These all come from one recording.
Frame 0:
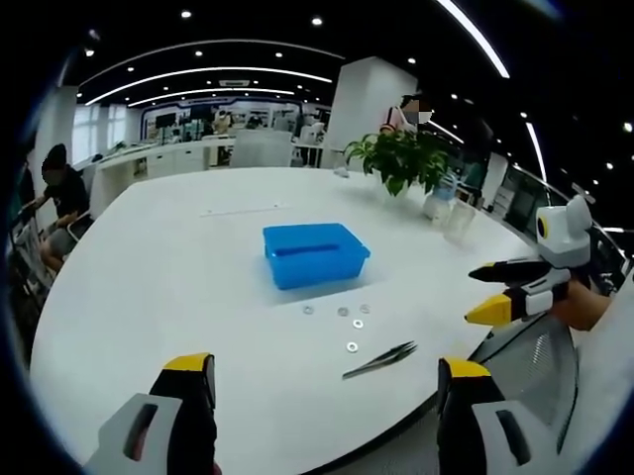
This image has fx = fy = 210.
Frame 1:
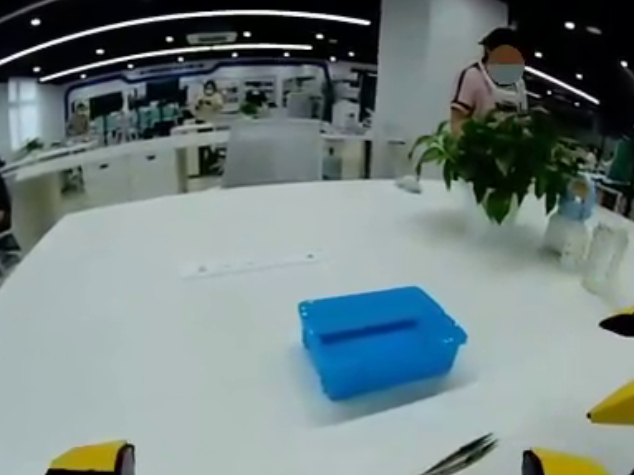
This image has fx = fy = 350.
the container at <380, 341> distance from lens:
42.2 cm
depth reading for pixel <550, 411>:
29.7 cm
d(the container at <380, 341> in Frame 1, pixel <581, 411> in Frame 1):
27.9 cm
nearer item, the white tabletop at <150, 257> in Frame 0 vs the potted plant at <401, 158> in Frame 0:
the white tabletop
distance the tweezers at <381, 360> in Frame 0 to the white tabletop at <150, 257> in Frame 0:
47.0 cm
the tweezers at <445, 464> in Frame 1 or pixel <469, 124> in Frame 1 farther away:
pixel <469, 124> in Frame 1
